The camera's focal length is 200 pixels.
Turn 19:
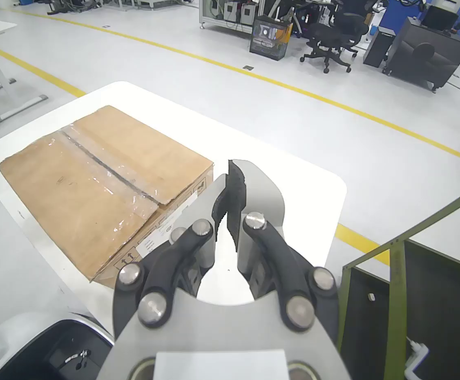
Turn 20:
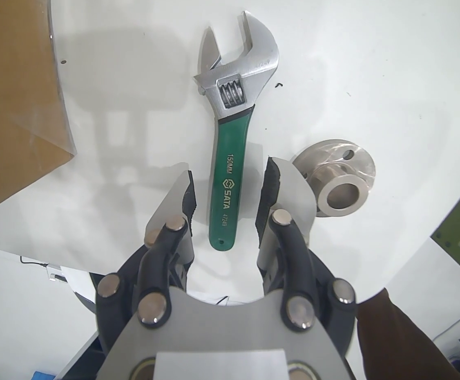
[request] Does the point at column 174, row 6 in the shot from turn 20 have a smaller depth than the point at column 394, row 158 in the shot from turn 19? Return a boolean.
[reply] True
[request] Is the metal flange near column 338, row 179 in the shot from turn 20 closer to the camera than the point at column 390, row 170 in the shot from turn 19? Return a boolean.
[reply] True
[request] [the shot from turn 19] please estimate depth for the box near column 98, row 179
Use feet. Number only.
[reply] 1.0
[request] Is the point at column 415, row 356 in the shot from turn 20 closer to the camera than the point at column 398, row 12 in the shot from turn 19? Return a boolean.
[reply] True
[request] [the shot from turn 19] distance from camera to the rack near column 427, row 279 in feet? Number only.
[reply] 1.9
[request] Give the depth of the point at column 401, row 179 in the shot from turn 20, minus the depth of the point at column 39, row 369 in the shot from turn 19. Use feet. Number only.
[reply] -1.3
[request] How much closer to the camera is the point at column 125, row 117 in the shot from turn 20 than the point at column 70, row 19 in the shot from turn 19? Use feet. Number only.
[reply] 9.9
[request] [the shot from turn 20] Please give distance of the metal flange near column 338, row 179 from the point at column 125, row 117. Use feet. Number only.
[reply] 0.4
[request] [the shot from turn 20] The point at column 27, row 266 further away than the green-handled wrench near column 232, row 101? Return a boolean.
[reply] True
